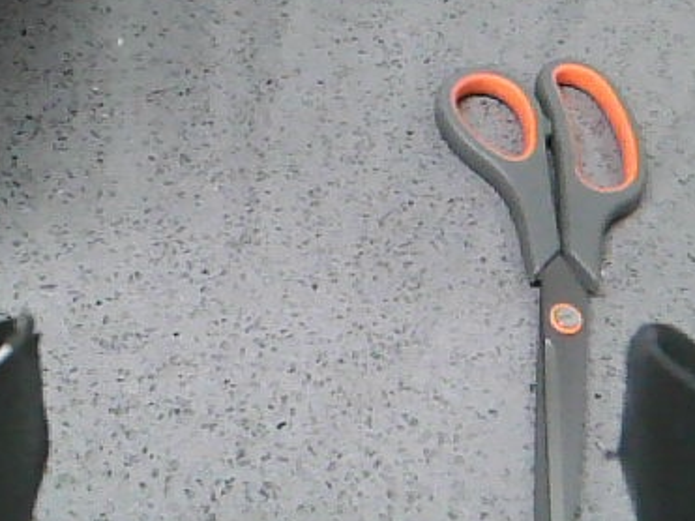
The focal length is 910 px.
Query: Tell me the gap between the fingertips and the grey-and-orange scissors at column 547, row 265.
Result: Roughly 201 millimetres.
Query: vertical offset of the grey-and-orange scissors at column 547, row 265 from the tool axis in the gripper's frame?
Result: Down by 78 millimetres.
